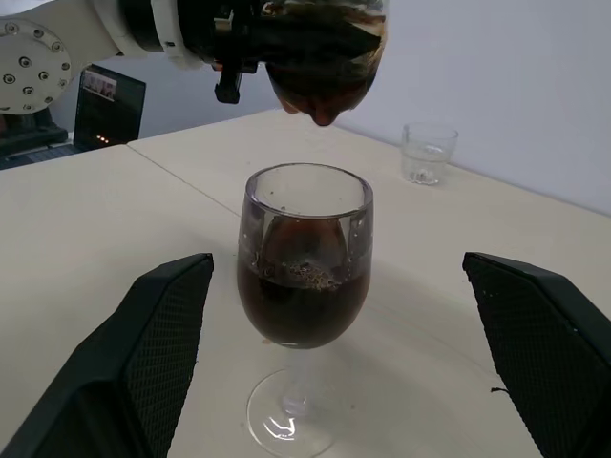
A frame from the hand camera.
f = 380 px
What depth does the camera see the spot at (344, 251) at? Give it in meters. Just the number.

0.166

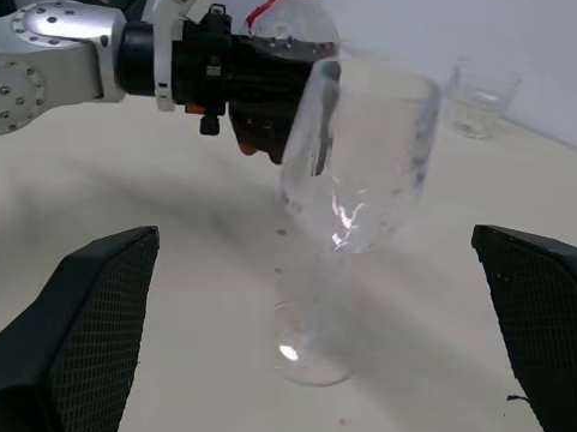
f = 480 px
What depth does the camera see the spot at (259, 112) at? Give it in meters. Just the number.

0.305

